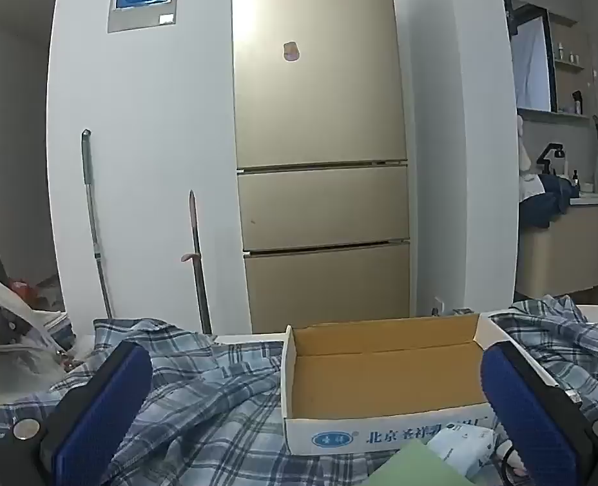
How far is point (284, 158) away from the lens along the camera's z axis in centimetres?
115.9

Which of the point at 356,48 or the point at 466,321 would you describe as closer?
the point at 466,321

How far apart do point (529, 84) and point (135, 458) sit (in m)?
2.318

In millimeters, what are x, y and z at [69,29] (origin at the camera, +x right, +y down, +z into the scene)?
(-1103, -993, 1447)

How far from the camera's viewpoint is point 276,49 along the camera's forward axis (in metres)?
1.095

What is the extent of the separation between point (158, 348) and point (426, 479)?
0.357 m

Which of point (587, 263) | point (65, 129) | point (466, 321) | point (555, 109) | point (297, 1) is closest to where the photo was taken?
point (466, 321)

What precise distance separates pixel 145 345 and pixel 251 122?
2.737 feet

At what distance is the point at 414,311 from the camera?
6.098ft

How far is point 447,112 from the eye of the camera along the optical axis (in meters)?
1.392

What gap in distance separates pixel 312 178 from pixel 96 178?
1.041 m

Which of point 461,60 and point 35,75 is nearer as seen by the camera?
point 461,60

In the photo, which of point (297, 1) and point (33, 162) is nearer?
point (297, 1)

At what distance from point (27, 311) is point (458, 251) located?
1.386 metres

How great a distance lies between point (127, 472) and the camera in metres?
0.244

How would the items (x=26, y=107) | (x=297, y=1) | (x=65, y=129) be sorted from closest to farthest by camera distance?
(x=297, y=1), (x=65, y=129), (x=26, y=107)

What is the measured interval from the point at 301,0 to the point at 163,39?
767 millimetres

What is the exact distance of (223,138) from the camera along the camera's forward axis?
1626mm

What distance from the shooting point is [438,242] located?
5.224 feet

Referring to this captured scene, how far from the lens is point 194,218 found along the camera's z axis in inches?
53.71

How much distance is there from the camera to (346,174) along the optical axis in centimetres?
118.4

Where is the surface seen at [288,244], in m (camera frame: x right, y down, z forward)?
(-0.032, 0.005, 1.207)

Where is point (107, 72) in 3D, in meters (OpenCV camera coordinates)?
(-0.869, -0.754, 1.515)
